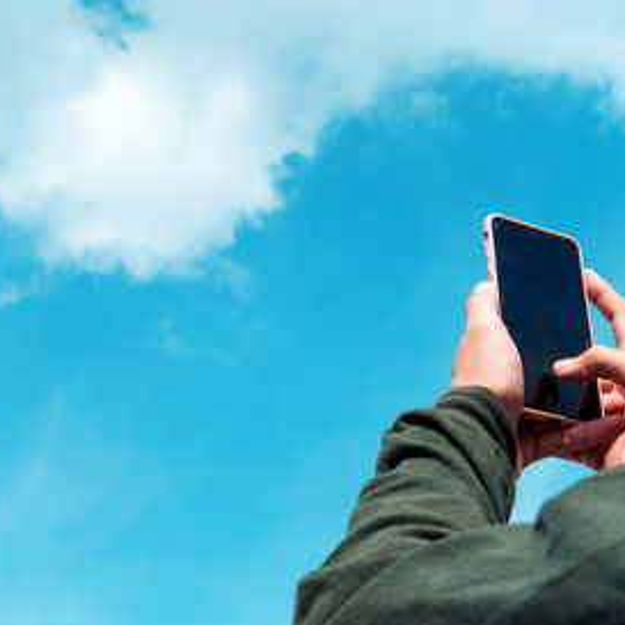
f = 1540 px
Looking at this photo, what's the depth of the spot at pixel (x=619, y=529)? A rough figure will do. 61cm
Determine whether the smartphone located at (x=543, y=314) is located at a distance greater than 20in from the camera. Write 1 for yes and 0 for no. 1
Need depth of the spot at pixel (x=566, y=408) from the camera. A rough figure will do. 108cm
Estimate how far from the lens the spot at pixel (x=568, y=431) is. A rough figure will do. 108cm
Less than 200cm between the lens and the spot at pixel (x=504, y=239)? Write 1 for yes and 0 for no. 1
